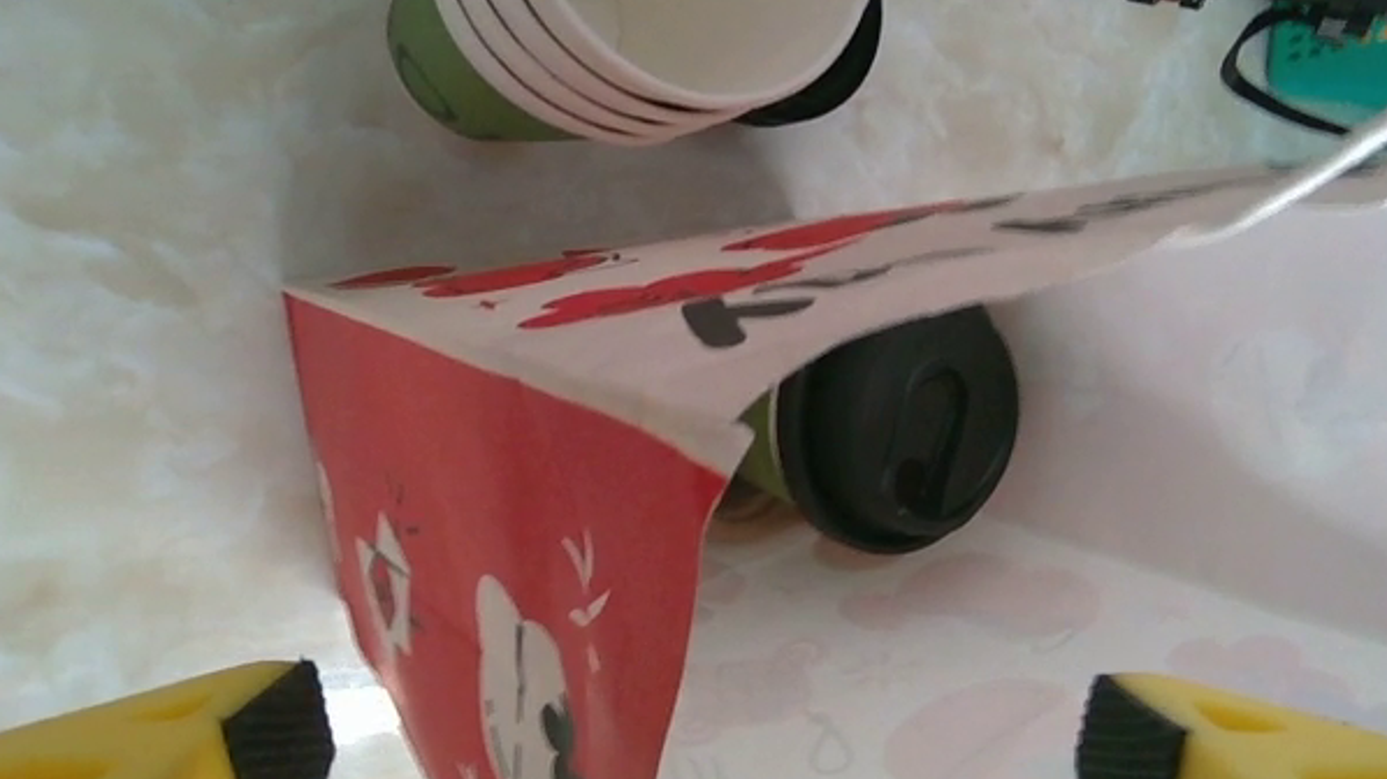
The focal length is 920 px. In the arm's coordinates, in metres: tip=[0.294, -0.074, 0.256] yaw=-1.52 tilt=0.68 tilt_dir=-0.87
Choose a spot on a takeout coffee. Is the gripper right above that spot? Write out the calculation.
Takeout coffee: pixel (898, 432)
Spot straight below the gripper: (310, 446)
Offset right in the picture: about 0.141 m
Offset up in the picture: about 0.009 m
Picture right, in the arm's axes = (cos(yaw), sin(yaw)) = (cos(-1.52), sin(-1.52)) = (0.051, -0.999)
Picture up, in the arm's axes = (-sin(yaw), cos(yaw)) = (0.999, 0.051)
Move = offset right * picture right + offset up * picture up = 0.141 * (0.051, -0.999) + 0.009 * (0.999, 0.051) = (0.016, -0.140) m
New position = tip + move = (0.294, -0.074) + (0.016, -0.140) = (0.310, -0.214) m
Length of the move = sqrt(0.016^2 + (-0.140)^2) = 0.141 m
Lined up (within 0.02 m)? 0.141 >= 0.02, so no
